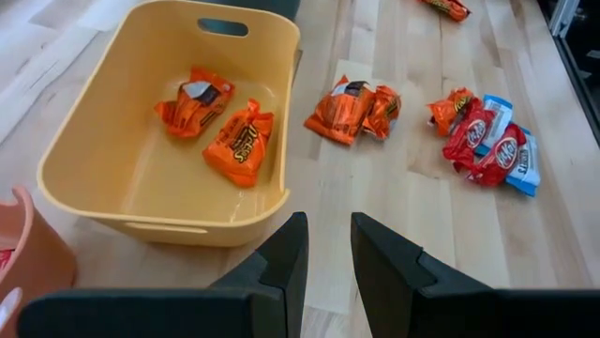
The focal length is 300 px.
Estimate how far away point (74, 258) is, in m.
0.218
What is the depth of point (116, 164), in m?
0.237
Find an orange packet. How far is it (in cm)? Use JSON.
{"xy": [234, 154], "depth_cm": 25.5}
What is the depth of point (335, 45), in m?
0.386
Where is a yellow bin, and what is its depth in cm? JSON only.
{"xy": [126, 175], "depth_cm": 24.7}
